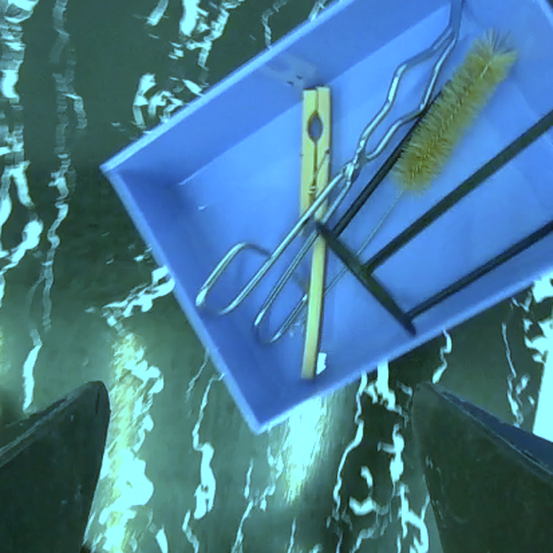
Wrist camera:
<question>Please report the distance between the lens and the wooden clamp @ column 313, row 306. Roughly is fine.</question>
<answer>324 mm</answer>
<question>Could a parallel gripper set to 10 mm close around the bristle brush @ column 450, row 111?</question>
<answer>Nope</answer>
